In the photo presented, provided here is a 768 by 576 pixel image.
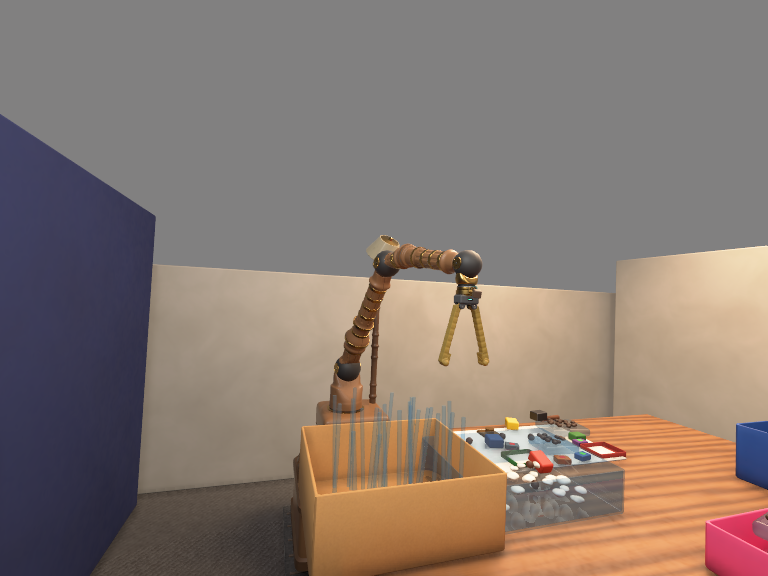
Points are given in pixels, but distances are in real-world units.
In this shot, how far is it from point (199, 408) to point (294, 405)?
628 mm

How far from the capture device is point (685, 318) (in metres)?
2.758

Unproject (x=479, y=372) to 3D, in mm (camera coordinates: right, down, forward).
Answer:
(822, 727, 3034)

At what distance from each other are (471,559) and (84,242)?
1.746 m

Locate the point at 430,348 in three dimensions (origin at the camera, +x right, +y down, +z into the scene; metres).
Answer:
(0.383, 0.498, 2.904)

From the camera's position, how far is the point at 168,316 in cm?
235.2

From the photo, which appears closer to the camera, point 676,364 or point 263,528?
point 263,528

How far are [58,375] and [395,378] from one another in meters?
2.027

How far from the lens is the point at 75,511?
146.7 cm

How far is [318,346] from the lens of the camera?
2637mm

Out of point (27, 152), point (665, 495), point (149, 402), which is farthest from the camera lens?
point (149, 402)

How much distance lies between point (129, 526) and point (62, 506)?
797 millimetres

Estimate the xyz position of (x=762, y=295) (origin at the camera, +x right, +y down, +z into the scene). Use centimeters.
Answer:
(250.0, 5.0, 232.9)

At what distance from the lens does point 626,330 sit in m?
3.215

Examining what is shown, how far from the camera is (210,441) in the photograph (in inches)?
94.93

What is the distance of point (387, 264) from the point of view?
1581 mm

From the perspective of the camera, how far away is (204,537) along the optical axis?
1914mm

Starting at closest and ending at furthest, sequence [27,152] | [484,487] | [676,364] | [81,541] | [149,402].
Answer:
[484,487]
[27,152]
[81,541]
[149,402]
[676,364]

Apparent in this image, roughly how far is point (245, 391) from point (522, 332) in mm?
2348

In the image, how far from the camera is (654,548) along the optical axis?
91.2 centimetres

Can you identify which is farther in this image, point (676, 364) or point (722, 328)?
point (676, 364)

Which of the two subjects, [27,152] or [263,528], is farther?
[263,528]

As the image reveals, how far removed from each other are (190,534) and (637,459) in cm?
225.4
